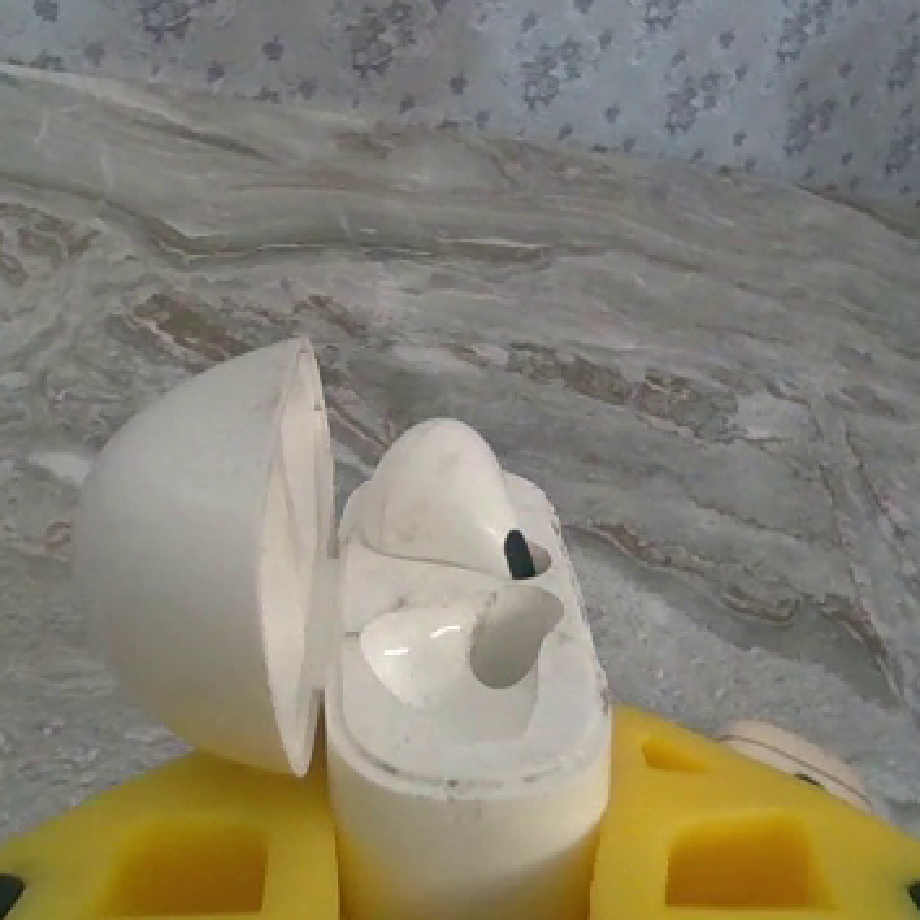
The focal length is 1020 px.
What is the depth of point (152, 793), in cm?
7.2
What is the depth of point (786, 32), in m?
0.659
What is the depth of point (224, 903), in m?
0.071
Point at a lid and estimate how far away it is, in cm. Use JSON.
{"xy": [206, 518], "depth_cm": 6.6}
